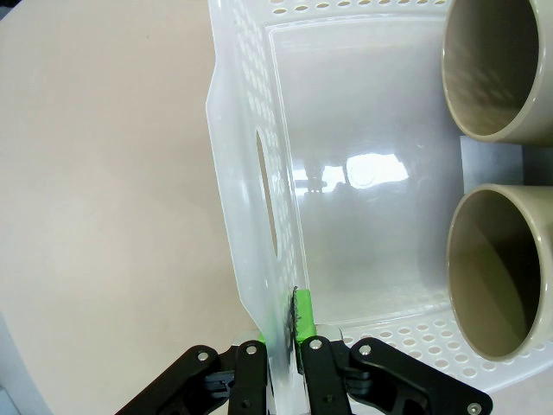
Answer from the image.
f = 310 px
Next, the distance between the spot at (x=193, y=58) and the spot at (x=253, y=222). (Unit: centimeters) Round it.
15

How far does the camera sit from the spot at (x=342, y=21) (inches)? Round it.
7

